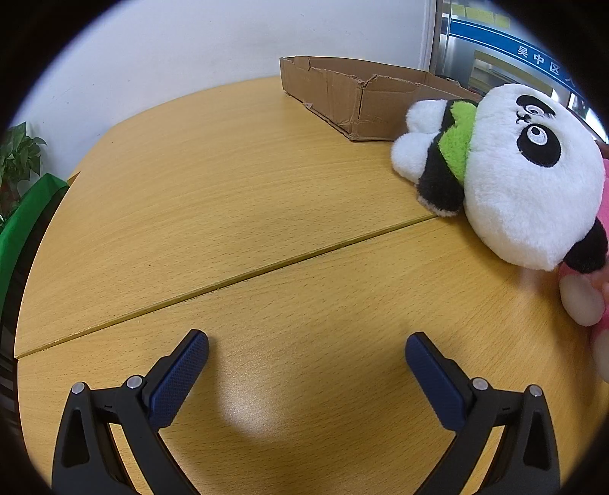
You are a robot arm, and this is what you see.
(1) Am I right that point column 261, row 213 is closer to the camera than point column 375, row 273, or not? Answer yes or no.
Solution: No
(2) Checking: how far is point column 375, row 273 from point column 261, row 213?
Solution: 9.0 cm or so.
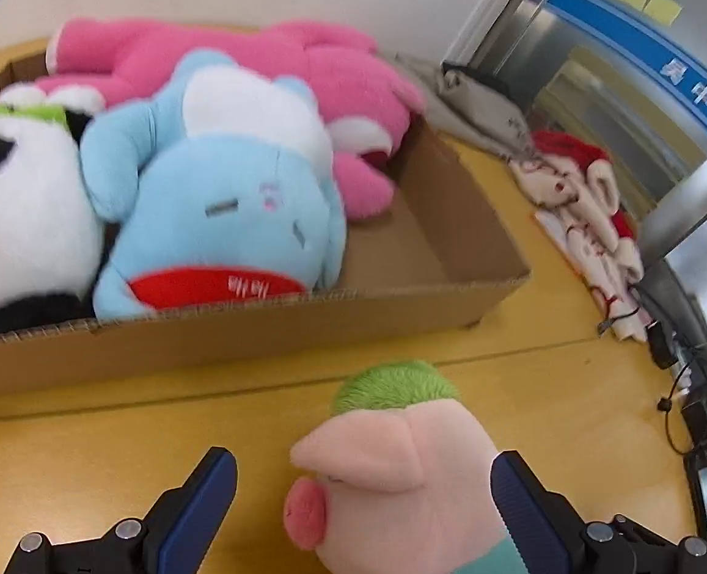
(3) Am I right that point column 490, row 402 is closer to the camera than point column 610, row 281, or not? Answer yes or no.
Solution: Yes
(4) Checking: how far is point column 610, row 281 from point column 354, row 446?
Solution: 51.3 cm or so.
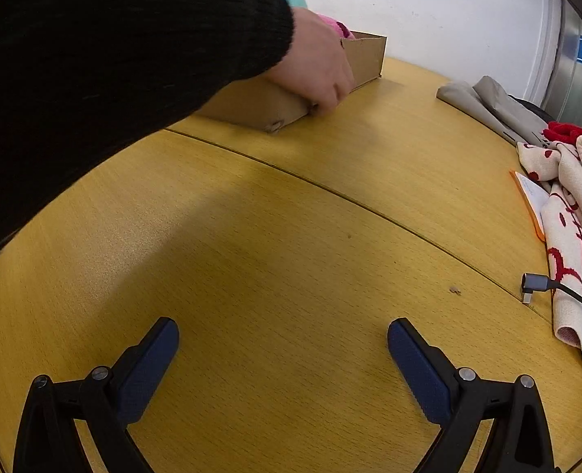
(5) Am I right that point column 336, row 195 is closer to the camera than point column 236, row 423, or not? Answer yes or no.
Solution: No
(6) Checking: how far is point column 381, row 233 from point column 153, row 290?
Solution: 14.0 cm or so.
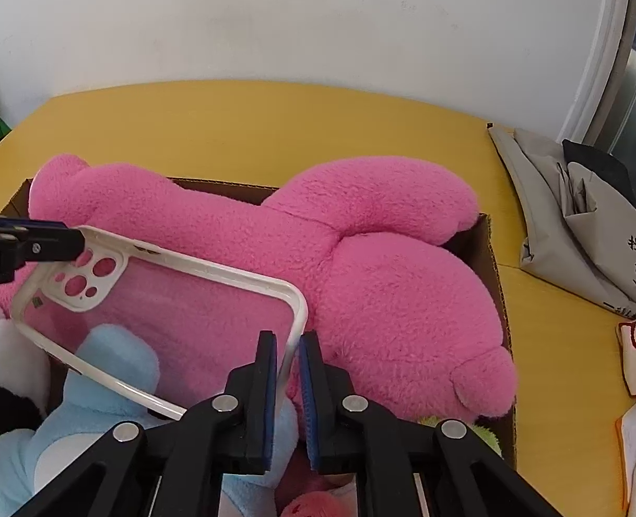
(7) Am I right that point column 30, row 107 is closer to the camera than point column 52, row 472, or not? Answer yes or no.
Solution: No
(8) Checking: how far is point column 117, row 219 from point column 52, row 472?
Solution: 14.9 cm or so.
